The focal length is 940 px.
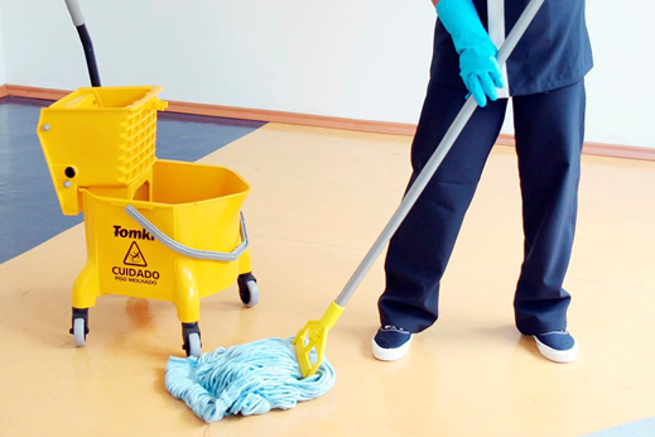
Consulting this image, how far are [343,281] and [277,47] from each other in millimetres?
1629

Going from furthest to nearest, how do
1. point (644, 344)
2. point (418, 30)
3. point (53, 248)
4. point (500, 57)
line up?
point (418, 30) > point (53, 248) > point (644, 344) > point (500, 57)

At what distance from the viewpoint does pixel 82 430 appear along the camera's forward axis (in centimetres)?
170

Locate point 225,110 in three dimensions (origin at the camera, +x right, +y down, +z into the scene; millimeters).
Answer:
(-418, -442, 3859)

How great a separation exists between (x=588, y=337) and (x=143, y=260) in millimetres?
996

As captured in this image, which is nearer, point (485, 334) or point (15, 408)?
point (15, 408)

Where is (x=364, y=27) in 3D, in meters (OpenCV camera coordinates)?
(0.14, -0.73, 3.61)

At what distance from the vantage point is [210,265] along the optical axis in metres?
1.98

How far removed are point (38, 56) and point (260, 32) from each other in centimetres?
100

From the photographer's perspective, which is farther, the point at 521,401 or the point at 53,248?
the point at 53,248

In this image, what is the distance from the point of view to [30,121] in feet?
12.1

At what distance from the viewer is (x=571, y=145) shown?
1851 millimetres

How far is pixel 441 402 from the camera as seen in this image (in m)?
1.83

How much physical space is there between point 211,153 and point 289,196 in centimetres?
55

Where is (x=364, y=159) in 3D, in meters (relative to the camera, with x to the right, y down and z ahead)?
(0.13, -0.21, 3.36)

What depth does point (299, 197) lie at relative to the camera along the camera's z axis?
295 cm

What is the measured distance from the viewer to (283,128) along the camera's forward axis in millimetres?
3735

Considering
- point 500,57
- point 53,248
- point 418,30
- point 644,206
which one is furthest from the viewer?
point 418,30

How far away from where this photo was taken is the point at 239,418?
1750 millimetres

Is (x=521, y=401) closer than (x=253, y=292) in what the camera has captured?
Yes

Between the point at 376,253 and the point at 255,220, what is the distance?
101cm

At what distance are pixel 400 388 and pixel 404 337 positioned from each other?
0.52ft

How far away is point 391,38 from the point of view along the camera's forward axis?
3581mm
